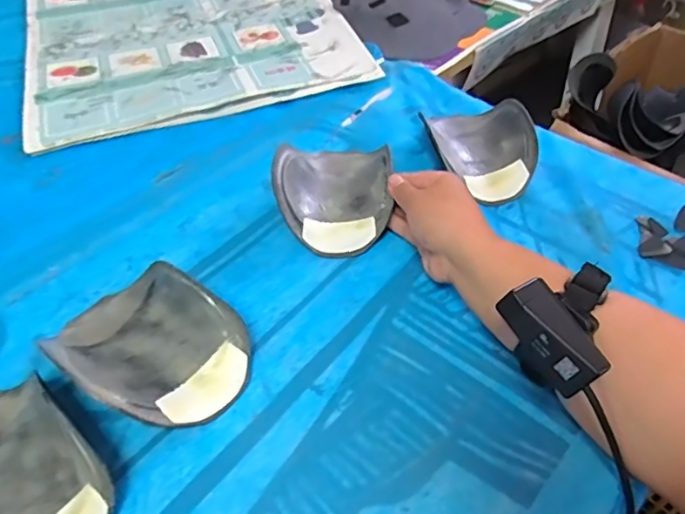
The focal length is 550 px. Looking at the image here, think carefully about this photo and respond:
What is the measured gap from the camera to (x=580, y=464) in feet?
1.079

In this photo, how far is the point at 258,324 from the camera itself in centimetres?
44.9

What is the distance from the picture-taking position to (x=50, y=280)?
20.16 inches

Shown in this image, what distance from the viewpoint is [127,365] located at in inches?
16.28

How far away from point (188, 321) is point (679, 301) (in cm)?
38.2

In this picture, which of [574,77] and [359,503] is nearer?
[359,503]

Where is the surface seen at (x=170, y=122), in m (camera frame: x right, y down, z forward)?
(-0.188, -0.150, 0.670)

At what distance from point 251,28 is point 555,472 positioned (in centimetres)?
73.5

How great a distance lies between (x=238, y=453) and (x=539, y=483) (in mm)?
195

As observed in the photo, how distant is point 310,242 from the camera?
1.623ft

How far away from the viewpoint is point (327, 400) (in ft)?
1.274

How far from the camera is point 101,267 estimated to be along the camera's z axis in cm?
51.2

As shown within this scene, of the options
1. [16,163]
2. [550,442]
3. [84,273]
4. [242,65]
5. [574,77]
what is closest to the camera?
[550,442]

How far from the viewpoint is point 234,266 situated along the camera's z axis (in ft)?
1.636

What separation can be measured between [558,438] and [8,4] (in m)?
1.062

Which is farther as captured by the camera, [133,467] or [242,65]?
[242,65]

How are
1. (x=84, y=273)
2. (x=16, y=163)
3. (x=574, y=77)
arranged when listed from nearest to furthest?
1. (x=84, y=273)
2. (x=16, y=163)
3. (x=574, y=77)

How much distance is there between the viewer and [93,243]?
21.13 inches

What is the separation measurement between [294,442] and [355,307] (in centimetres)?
11.8

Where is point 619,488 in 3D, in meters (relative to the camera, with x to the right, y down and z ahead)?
(0.172, 0.144, 0.315)

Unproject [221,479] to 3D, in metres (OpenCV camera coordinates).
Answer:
(-0.075, 0.142, 0.363)

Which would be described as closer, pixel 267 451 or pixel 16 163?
pixel 267 451

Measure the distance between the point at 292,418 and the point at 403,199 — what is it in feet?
0.641
